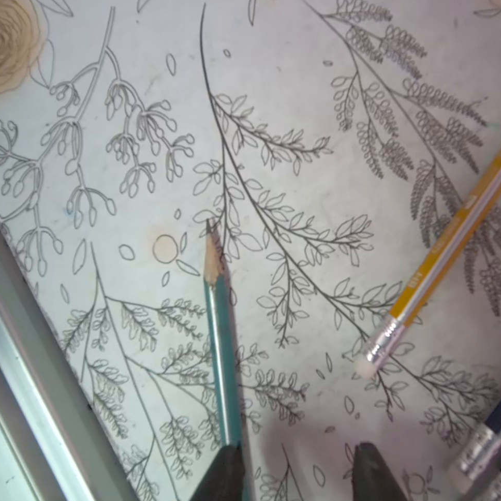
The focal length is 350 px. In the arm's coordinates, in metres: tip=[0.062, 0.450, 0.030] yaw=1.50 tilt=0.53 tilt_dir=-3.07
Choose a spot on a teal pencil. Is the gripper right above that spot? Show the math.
Teal pencil: pixel (216, 279)
Going straight down, the gripper lands at: (301, 441)
Offset right in the image ≈ -0.029 m
Offset up in the image ≈ 0.049 m
Image right, in the arm's axes = (cos(yaw), sin(yaw)) = (cos(1.50), sin(1.50)) = (0.071, 0.997)
Image up, in the arm's axes = (-sin(yaw), cos(yaw)) = (-0.997, 0.071)
Move = offset right × image right + offset up × image up = -0.029 × (0.071, 0.997) + 0.049 × (-0.997, 0.071) = (-0.051, -0.025) m
New position = tip + move = (0.062, 0.450) + (-0.051, -0.025) = (0.011, 0.425) m
Distance to move = √((-0.051)² + (-0.025)²) = 0.057 m
Lined up (within 0.02 m)? 0.057 ≥ 0.02, so no
